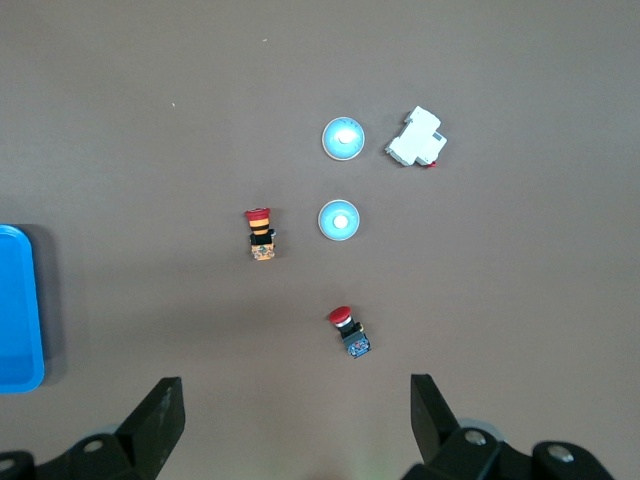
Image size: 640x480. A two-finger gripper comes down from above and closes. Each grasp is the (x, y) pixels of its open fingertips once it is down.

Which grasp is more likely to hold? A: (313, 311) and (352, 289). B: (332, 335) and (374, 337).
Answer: B

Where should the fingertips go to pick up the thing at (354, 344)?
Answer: [[335, 337], [365, 320]]

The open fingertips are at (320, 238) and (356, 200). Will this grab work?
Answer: Yes

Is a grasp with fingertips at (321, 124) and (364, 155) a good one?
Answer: Yes

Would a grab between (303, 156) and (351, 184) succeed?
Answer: No

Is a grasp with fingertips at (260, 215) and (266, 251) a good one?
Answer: No

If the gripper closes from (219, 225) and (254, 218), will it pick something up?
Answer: No

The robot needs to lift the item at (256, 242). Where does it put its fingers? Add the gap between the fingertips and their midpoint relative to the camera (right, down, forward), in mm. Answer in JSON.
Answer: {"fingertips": [[245, 236], [281, 230]], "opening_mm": 58, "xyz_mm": [-92, -13, 606]}

